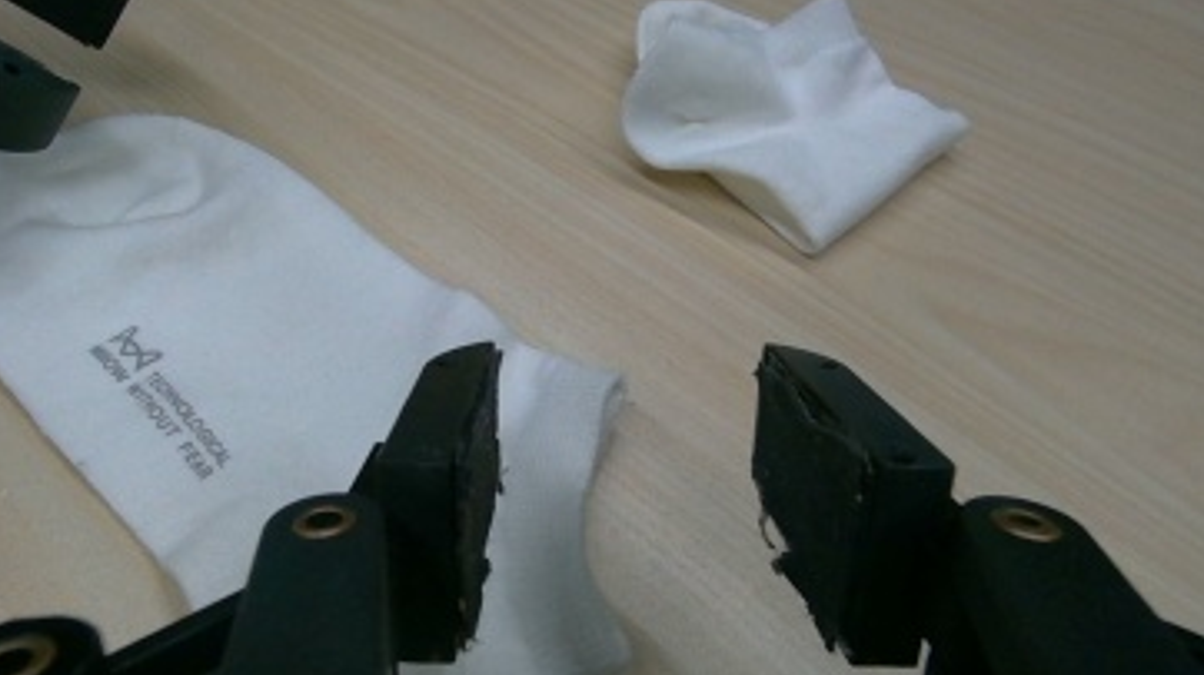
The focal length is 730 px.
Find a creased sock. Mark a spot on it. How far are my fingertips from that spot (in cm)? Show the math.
Where the fingertips would meet: pixel (621, 397), depth ≈ 11.2 cm
Creased sock: pixel (204, 330), depth ≈ 15.8 cm
Ahead = object depth − fingertip depth = 15.8 − 11.2 = 4.6 cm
Right of the fingertips ≈ -8.8 cm
Down from the fingertips ≈ -1.2 cm
Straight-line distance = √(ahead² + right² + down²) = √(4.6² + (-8.8)² + (-1.2)²) = 10.0 cm
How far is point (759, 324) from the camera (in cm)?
17.9
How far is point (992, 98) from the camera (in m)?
0.255
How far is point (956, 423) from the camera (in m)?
0.166
